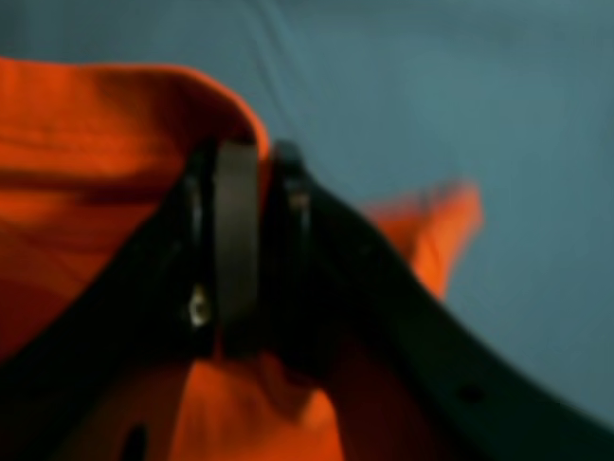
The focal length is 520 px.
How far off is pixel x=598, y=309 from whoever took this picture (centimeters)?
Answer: 24.6cm
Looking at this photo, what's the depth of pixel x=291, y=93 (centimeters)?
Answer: 25.1cm
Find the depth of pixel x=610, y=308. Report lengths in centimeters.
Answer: 24.6cm
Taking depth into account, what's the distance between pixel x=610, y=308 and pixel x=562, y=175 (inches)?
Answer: 2.5in
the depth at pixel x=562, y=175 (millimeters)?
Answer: 252mm
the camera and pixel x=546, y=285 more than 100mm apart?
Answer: yes
